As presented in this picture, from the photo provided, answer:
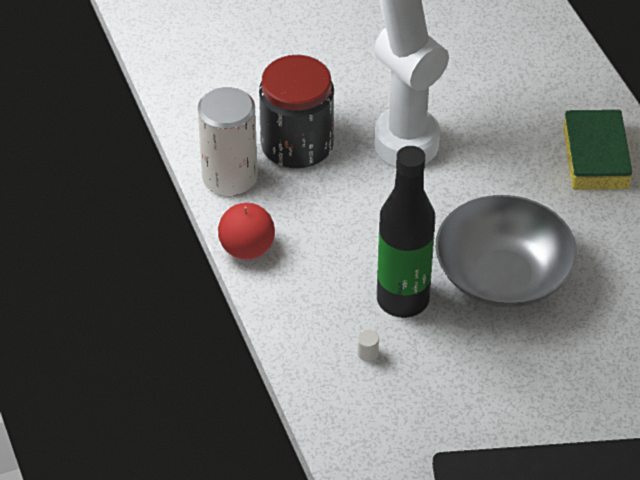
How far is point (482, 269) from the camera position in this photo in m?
2.160

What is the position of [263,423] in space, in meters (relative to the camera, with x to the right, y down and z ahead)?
(-0.094, 0.305, 3.170)

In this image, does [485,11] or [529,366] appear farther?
[485,11]

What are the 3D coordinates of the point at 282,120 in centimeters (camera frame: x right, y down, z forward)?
(-4.3, -13.8, 220.1)

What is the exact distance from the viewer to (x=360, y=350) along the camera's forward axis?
2069 mm

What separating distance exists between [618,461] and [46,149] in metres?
1.839

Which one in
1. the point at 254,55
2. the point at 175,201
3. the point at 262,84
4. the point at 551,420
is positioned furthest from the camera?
the point at 175,201

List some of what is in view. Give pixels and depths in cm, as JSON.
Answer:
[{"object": "can", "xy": [228, 141], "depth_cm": 216.2}, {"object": "jar", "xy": [296, 111], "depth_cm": 219.2}]

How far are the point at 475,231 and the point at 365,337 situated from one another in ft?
0.680

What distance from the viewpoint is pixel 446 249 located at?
2.150 metres

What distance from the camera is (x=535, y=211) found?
7.131 ft

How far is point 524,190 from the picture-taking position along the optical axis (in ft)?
7.363

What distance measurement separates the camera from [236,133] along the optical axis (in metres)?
2.155

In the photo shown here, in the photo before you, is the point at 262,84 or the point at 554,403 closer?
the point at 554,403

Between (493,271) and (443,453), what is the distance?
262 millimetres

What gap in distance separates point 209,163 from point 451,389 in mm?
395

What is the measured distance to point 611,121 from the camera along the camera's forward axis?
7.468 ft

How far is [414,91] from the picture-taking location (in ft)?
7.182
